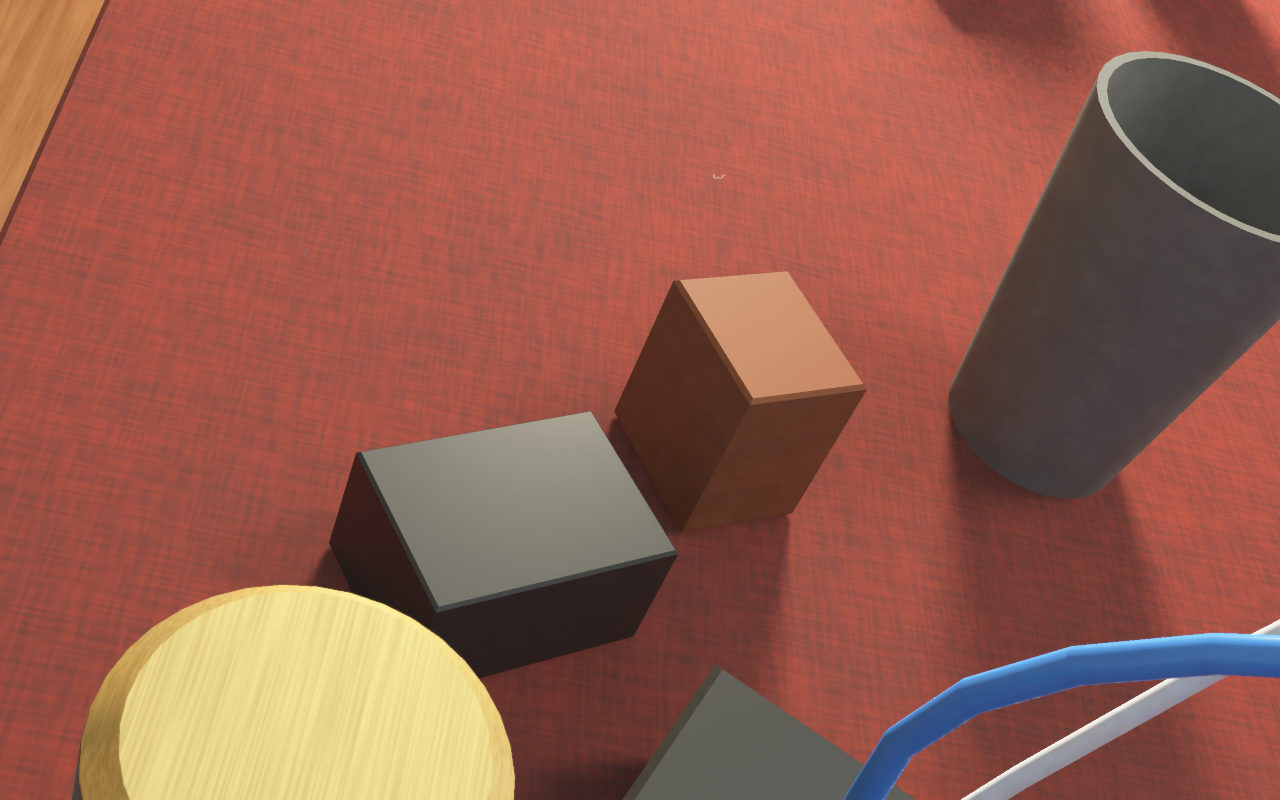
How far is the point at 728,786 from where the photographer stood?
0.32 m

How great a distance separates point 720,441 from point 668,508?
3.4 centimetres

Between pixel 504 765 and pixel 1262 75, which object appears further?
pixel 1262 75

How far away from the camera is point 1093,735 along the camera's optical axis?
287 millimetres

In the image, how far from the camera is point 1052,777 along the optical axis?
408mm

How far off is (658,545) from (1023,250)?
15.6cm

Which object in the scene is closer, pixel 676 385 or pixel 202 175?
pixel 676 385

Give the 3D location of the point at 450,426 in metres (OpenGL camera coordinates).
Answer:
(-0.050, -0.007, -0.425)

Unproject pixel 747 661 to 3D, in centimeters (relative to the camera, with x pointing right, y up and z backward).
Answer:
(2.7, -6.6, -40.2)

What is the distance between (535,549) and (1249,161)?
0.814 feet

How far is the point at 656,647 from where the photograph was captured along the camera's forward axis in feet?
1.30

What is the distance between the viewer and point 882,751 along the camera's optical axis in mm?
288

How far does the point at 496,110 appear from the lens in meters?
0.53

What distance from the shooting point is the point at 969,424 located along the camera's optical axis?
0.49 metres

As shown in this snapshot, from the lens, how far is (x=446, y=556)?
1.146 ft

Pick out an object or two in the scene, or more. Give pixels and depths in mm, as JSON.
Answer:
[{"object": "box", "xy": [505, 540], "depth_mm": 358}]

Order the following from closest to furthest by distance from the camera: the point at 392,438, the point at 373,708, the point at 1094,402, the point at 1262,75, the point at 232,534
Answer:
the point at 373,708
the point at 232,534
the point at 392,438
the point at 1094,402
the point at 1262,75
